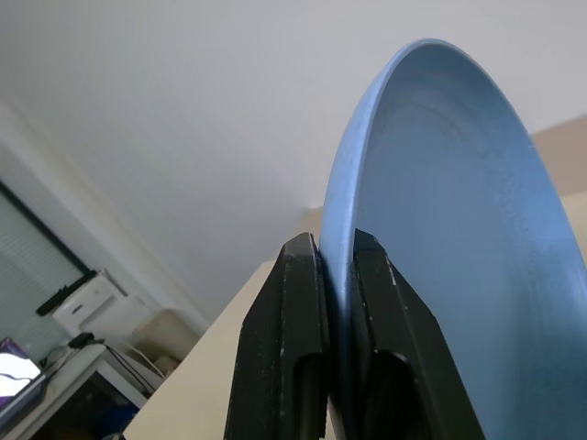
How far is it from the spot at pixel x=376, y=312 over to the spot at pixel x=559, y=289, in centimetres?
Best guess: 17.6cm.
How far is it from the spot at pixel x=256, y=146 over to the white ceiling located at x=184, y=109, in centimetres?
Best guess: 20.5cm.
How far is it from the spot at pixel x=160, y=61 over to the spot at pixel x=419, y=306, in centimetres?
Best guess: 91.5cm.
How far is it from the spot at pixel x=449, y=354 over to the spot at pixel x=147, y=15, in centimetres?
Best guess: 92.2cm.
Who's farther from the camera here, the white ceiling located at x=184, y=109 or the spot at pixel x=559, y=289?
The white ceiling located at x=184, y=109 is farther.
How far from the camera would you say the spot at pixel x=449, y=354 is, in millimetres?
About 61mm.
